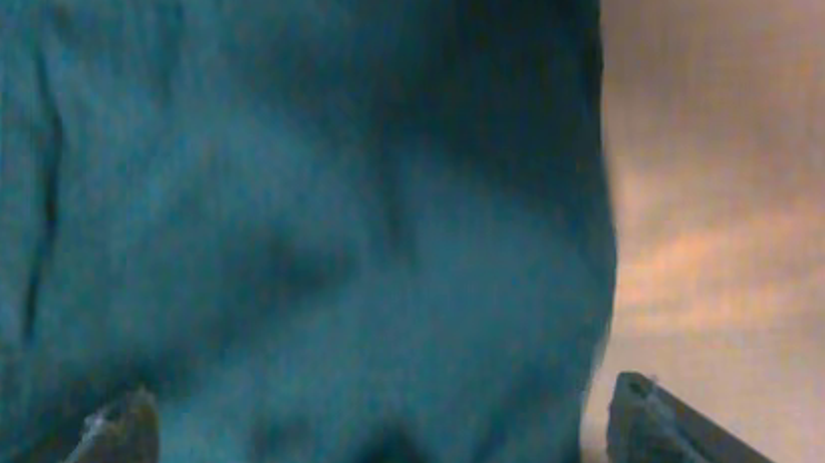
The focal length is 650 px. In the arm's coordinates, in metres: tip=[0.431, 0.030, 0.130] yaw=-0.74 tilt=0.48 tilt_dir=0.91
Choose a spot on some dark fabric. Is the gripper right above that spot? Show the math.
Dark fabric: at (197, 173)
Spot straight below the gripper: (394, 309)
Offset right in the picture ≈ -0.072 m
Offset up in the picture ≈ 0.048 m
Picture right, in the arm's axes = (cos(yaw), sin(yaw)) = (cos(-0.74), sin(-0.74)) = (0.738, -0.674)
Picture up, in the arm's axes = (-sin(yaw), cos(yaw)) = (0.674, 0.738)
Move = offset right × picture right + offset up × picture up = -0.072 × (0.738, -0.674) + 0.048 × (0.674, 0.738) = (-0.021, 0.084) m
Target = tip + move = (0.431, 0.030) + (-0.021, 0.084) = (0.410, 0.114) m
Length of the move = √((-0.021)² + 0.084²) = 0.087 m
Lined up (within 0.02 m)? 0.087 ≥ 0.02, so no
